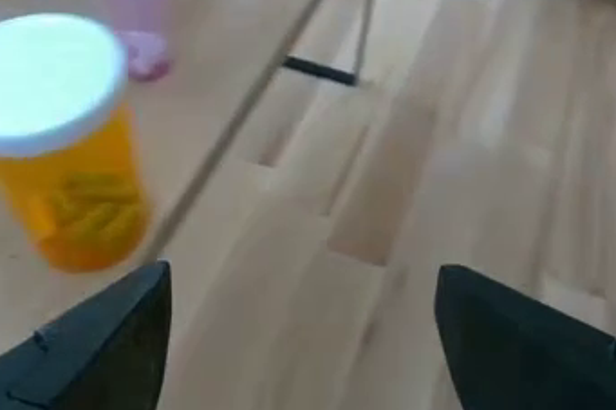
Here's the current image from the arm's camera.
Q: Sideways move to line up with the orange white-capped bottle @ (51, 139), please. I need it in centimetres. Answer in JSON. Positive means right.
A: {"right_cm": -5.8}
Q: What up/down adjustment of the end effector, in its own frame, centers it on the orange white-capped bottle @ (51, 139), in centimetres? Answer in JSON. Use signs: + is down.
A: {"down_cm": -2.1}
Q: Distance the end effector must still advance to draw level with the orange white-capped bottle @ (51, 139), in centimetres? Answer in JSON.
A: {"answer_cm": 3.2}
